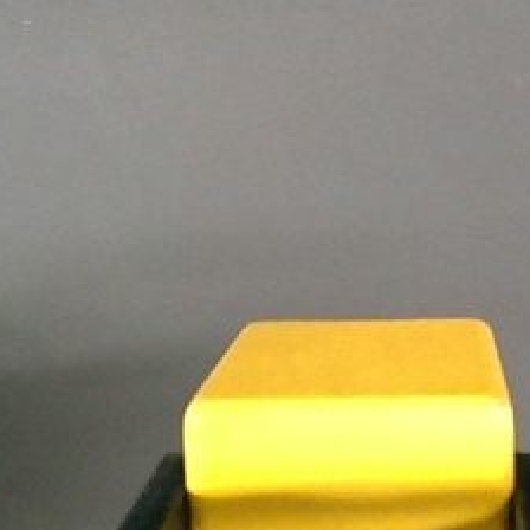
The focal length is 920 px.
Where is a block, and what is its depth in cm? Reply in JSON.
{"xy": [351, 446], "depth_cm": 13.7}
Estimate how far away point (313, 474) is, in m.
0.137
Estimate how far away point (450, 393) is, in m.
0.140
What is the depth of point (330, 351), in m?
0.162
